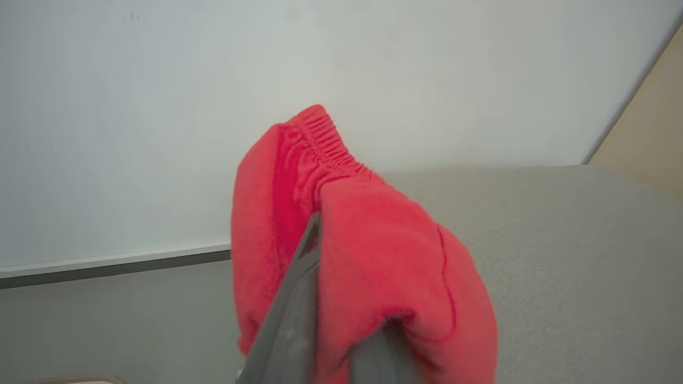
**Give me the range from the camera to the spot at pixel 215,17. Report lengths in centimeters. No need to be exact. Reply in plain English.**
It's about 40 cm away.

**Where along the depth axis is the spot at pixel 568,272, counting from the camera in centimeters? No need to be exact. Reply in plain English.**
Depth: 31 cm.

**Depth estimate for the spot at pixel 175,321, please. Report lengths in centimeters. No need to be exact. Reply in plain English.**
It's 54 cm away.

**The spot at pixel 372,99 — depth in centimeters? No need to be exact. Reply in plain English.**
That's 58 cm.

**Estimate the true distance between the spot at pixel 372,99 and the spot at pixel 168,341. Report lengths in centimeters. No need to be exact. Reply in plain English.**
roughly 66 cm

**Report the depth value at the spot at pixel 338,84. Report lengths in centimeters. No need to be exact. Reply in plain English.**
Looks like 54 cm.

